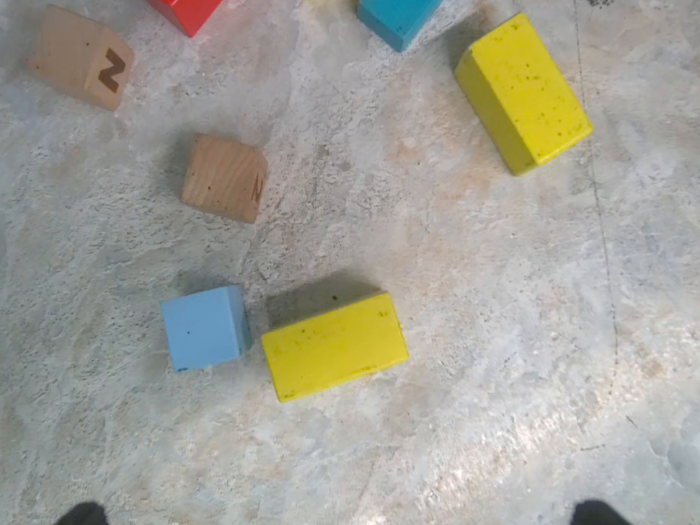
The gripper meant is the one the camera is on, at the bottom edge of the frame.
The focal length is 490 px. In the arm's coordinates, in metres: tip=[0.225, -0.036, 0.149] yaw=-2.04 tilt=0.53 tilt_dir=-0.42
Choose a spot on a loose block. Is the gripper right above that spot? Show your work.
Loose block: at (333, 345)
Spot straight below the gripper: (346, 385)
Offset right in the picture: about -0.005 m
Offset up in the picture: about 0.015 m
Picture right, in the arm's axes = (cos(yaw), sin(yaw)) = (cos(-2.04), sin(-2.04)) = (-0.452, -0.892)
Picture up, in the arm's axes = (-sin(yaw), cos(yaw)) = (0.892, -0.452)
Move = offset right * picture right + offset up * picture up = -0.005 * (-0.452, -0.892) + 0.015 * (0.892, -0.452) = (0.016, -0.002) m
Goal = tip + move = (0.225, -0.036) + (0.016, -0.002) = (0.241, -0.038) m
Length of the move = sqrt(0.016^2 + (-0.002)^2) = 0.016 m
Lined up (within 0.02 m)? 0.016 < 0.02, so yes
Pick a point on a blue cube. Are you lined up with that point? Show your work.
Blue cube: at (207, 327)
Spot straight below the gripper: (346, 385)
Offset right in the picture: about -0.059 m
Offset up in the picture: about 0.023 m
Picture right, in the arm's axes = (cos(yaw), sin(yaw)) = (cos(-2.04), sin(-2.04)) = (-0.452, -0.892)
Picture up, in the arm's axes = (-sin(yaw), cos(yaw)) = (0.892, -0.452)
Move = offset right * picture right + offset up * picture up = -0.059 * (-0.452, -0.892) + 0.023 * (0.892, -0.452) = (0.047, 0.042) m
Goal = tip + move = (0.225, -0.036) + (0.047, 0.042) = (0.272, 0.006) m
Length of the move = sqrt(0.047^2 + 0.042^2) = 0.063 m
Lined up (within 0.02 m)? 0.063 >= 0.02, so no
